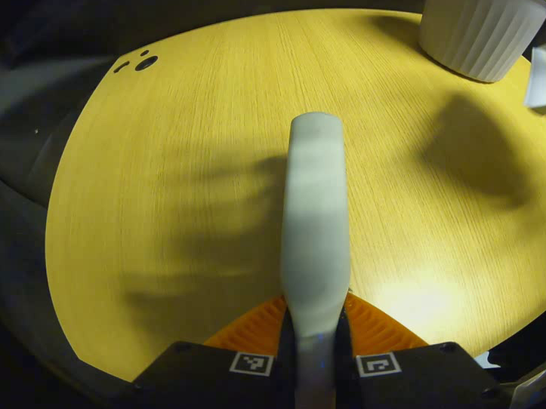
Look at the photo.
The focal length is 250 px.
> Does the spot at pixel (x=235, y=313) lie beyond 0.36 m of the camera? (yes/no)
No
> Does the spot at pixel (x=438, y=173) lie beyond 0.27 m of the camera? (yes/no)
No
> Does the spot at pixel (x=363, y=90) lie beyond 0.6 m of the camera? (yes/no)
No
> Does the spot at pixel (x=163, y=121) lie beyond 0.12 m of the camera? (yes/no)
Yes
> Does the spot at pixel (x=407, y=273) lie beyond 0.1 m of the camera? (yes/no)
Yes
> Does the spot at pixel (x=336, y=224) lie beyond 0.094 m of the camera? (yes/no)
Yes
